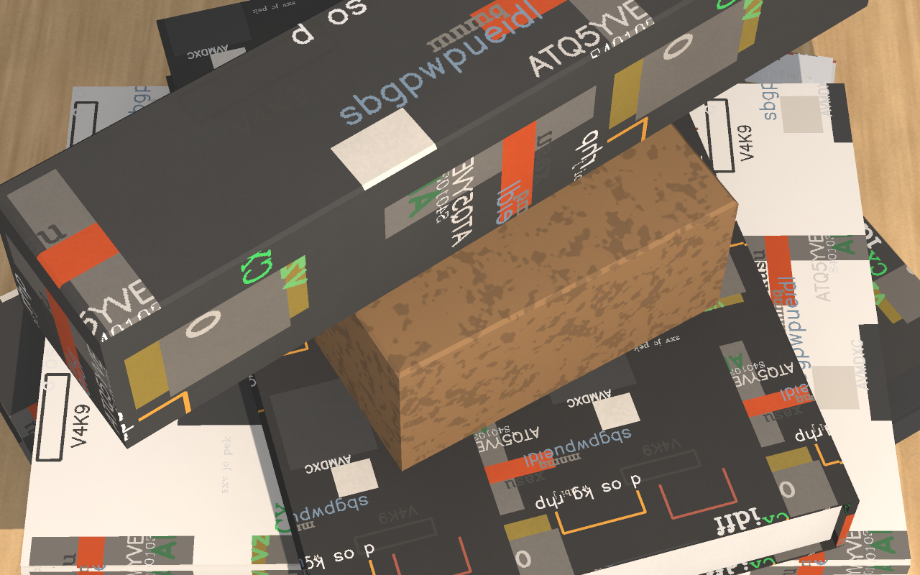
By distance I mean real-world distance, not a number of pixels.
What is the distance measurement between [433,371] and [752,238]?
122 millimetres

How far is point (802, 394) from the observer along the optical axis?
47.1 cm

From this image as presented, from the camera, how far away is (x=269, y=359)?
16.68 inches

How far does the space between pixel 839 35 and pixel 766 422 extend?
0.641 feet

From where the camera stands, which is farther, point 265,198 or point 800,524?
point 800,524

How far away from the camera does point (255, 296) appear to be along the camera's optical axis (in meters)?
0.403

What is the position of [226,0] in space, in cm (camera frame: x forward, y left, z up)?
(63.2, 7.0, 8.5)

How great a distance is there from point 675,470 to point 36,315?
0.141 meters

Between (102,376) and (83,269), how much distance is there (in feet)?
0.070

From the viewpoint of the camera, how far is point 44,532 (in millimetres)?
477

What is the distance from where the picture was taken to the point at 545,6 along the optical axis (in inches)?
16.68

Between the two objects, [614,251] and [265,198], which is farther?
[614,251]

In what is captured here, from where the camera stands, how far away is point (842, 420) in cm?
49.4

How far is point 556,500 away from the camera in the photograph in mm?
456

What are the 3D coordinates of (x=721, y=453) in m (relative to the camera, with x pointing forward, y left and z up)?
(0.463, -0.057, -0.036)

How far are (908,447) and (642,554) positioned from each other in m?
0.129

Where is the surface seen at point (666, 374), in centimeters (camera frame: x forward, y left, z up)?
(47.3, -4.6, -1.9)

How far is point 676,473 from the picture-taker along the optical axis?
460 millimetres

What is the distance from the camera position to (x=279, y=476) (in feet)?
1.587

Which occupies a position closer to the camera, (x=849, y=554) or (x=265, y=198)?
(x=265, y=198)

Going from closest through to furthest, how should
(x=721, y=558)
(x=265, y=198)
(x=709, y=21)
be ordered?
(x=265, y=198), (x=709, y=21), (x=721, y=558)

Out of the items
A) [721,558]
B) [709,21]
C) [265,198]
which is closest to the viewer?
[265,198]

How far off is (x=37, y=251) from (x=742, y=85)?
22.2 centimetres
